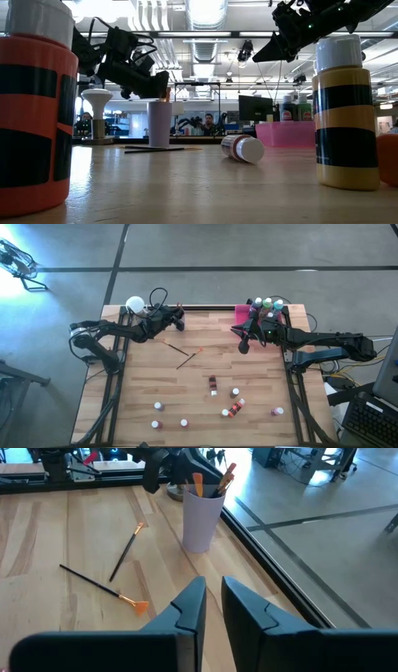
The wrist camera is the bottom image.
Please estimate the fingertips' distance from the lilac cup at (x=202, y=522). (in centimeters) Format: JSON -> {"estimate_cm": 29.3}
